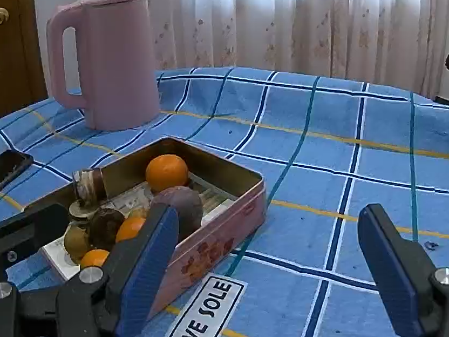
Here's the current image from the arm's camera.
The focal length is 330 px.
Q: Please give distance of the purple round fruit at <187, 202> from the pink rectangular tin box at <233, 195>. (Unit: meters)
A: 0.081 metres
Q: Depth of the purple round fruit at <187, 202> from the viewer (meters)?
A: 0.276 metres
